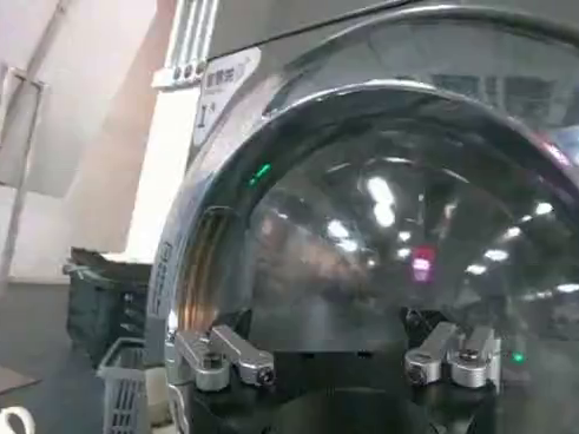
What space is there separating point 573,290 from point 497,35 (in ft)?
0.664

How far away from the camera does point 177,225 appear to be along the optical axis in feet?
1.501

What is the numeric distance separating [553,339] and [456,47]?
240 mm

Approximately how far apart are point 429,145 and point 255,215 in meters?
0.219

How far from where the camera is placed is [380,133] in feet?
1.243

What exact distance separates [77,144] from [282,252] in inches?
55.18

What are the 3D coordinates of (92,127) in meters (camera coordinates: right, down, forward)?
(-0.777, -0.351, 1.588)

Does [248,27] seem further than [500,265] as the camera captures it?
Yes

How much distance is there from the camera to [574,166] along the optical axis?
250mm

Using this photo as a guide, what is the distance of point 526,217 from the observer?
0.297 metres

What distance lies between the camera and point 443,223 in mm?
353

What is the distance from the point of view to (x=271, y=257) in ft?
1.546

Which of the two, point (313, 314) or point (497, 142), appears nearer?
point (497, 142)

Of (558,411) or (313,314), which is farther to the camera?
(313,314)

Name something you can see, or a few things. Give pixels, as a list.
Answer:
- door glass (425,237)

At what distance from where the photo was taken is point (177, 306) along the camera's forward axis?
0.450 metres

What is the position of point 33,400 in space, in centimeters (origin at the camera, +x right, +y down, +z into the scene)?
(-80.4, 57.7, 125.2)

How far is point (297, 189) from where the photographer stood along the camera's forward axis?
44.8 cm
